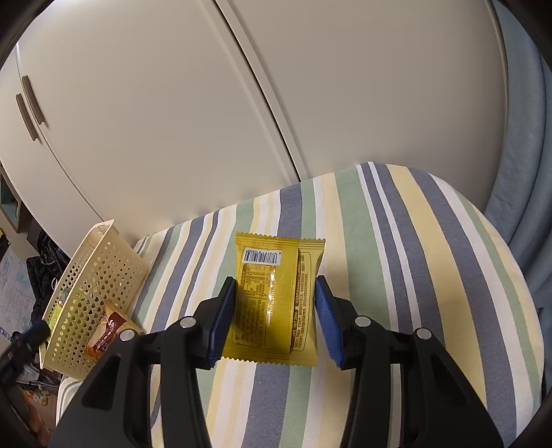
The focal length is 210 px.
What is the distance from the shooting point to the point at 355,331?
72mm

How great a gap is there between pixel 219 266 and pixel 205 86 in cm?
23.3

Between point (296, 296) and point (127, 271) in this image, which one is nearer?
point (296, 296)

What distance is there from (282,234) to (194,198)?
17.7cm

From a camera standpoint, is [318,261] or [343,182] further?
[343,182]

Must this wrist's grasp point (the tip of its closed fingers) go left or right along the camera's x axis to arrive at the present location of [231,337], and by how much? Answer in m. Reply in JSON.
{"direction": "left", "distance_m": 0.025}

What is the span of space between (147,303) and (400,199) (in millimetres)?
373

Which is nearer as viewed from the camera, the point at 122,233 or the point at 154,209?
the point at 154,209

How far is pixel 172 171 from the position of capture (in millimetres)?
305

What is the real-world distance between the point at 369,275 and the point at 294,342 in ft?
0.353

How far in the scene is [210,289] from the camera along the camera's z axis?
0.783 feet

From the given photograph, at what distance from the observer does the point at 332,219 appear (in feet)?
0.787

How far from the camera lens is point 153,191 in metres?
0.331

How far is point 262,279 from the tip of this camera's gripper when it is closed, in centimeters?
1.9

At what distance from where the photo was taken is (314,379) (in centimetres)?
13.1

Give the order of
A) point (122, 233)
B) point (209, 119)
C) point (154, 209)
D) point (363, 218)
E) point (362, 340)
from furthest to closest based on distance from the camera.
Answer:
1. point (122, 233)
2. point (154, 209)
3. point (209, 119)
4. point (363, 218)
5. point (362, 340)

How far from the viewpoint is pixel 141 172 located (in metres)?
0.305

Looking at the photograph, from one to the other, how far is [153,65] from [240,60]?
122 millimetres

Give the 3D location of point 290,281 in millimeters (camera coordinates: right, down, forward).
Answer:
(9, 29, 114)

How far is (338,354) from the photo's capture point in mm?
67

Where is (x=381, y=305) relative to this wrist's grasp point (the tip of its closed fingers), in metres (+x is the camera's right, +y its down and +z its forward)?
(0.087, 0.027, 0.023)

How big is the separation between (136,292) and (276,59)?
39.5 cm

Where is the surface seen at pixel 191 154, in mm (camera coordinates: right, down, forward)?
(-123, -109, 284)

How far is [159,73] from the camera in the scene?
0.194 m

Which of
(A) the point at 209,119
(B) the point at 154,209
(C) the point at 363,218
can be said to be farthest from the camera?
(B) the point at 154,209

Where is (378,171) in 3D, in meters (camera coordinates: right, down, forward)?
(0.142, -0.077, 0.260)

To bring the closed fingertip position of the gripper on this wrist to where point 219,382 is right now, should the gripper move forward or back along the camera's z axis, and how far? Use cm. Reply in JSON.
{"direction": "forward", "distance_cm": 2.4}
